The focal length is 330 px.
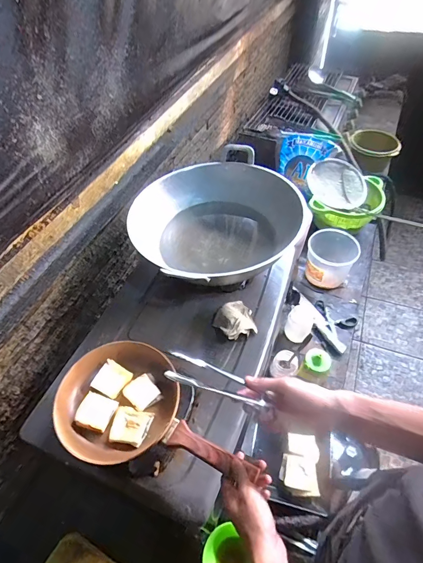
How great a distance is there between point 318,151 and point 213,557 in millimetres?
1210

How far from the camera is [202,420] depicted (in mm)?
661

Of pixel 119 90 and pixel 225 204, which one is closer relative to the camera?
pixel 119 90

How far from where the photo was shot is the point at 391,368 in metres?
1.52

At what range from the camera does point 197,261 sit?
868 millimetres

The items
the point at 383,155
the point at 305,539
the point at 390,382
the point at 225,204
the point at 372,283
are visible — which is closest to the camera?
the point at 305,539

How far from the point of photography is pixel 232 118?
1.55m

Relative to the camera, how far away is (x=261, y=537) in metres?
0.43

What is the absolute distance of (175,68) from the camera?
3.401 feet

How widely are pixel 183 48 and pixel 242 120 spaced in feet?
2.23

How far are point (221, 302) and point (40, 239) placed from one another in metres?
0.43

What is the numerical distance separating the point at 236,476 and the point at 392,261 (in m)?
1.75

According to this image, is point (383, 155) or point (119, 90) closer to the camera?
point (119, 90)

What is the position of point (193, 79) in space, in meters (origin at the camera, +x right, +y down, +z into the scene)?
(-0.061, -0.696, 1.147)

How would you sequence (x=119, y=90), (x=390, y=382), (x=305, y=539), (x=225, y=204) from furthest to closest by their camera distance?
(x=390, y=382) → (x=225, y=204) → (x=119, y=90) → (x=305, y=539)

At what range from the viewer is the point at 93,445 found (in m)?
0.60

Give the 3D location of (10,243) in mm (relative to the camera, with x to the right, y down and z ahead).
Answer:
(-394, -75, 652)

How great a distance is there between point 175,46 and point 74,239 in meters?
0.70

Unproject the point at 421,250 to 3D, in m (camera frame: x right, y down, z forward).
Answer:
(1.226, -0.182, 1.948)

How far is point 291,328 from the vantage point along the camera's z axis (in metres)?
0.93

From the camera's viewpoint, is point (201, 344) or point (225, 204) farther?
point (225, 204)

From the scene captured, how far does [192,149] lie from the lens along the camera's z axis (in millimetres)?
1236

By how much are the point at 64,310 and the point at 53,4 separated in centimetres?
61.6
